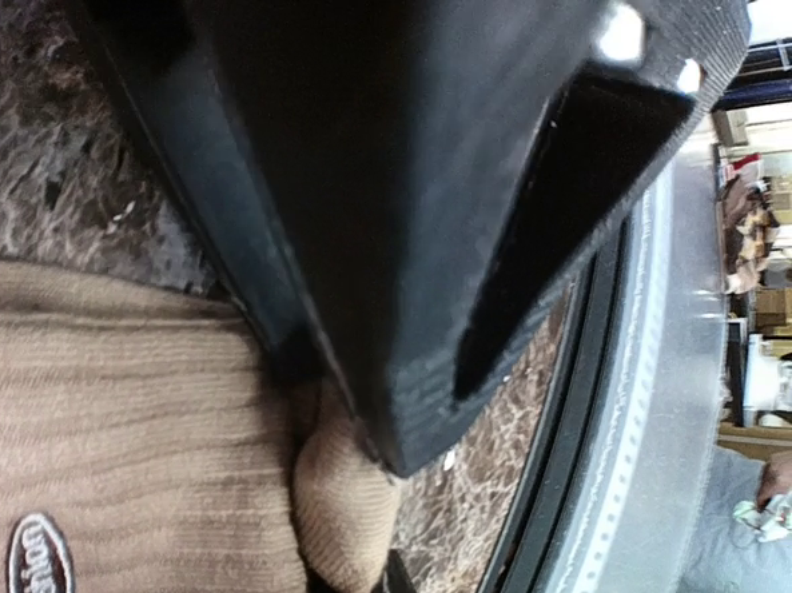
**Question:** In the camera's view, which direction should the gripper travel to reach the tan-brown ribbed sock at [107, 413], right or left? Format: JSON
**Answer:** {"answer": "left"}

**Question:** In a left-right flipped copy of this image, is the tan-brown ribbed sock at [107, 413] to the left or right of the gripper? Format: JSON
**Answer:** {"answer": "right"}

